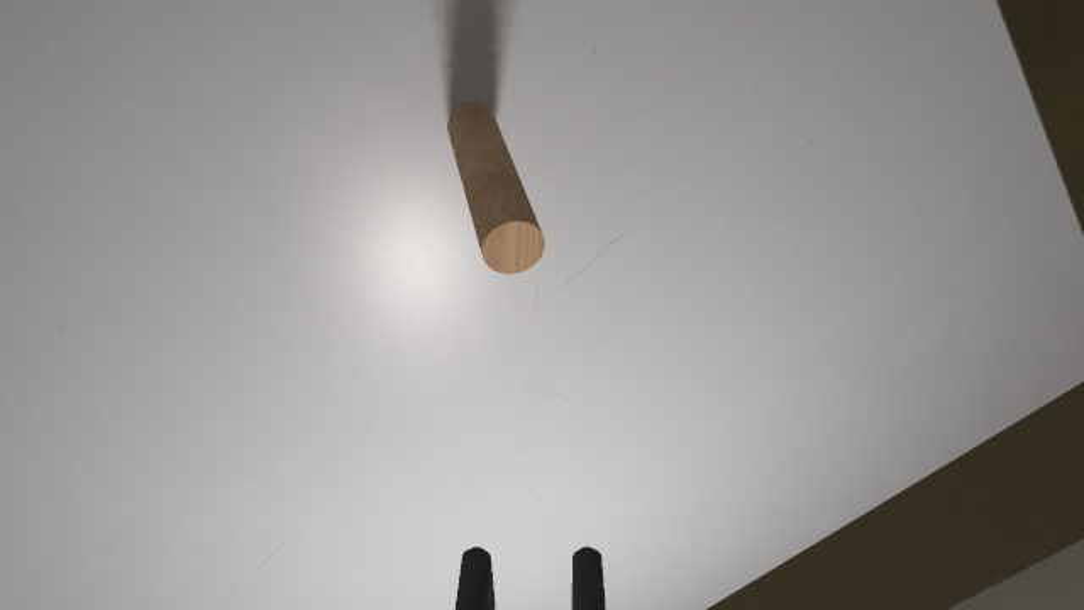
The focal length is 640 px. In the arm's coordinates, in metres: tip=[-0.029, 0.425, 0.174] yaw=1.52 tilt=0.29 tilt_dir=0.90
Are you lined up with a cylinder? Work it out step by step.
Cylinder: at (493, 192)
Where the gripper would land: (421, 94)
Error right in the image ≈ 0.016 m
Error up in the image ≈ -0.006 m
Image right, in the arm's axes = (cos(yaw), sin(yaw)) = (cos(1.52), sin(1.52)) = (0.051, 0.999)
Image up, in the arm's axes = (-sin(yaw), cos(yaw)) = (-0.999, 0.051)
Move = error right × image right + error up × image up = 0.016 × (0.051, 0.999) + (-0.006) × (-0.999, 0.051) = (0.007, 0.016) m
Target = tip + move = (-0.029, 0.425) + (0.007, 0.016) = (-0.022, 0.441) m
Distance to move = √(0.007² + 0.016²) = 0.017 m
Lined up (within 0.02 m)? 0.017 < 0.02, so yes
